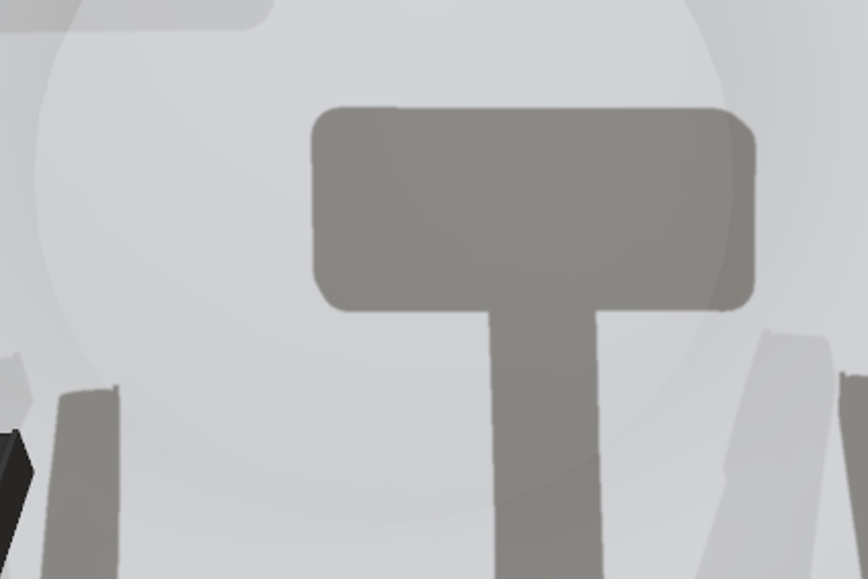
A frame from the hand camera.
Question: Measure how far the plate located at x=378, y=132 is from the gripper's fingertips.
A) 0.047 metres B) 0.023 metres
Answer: A

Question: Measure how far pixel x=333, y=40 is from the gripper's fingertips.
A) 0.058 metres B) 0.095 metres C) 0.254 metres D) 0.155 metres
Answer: A

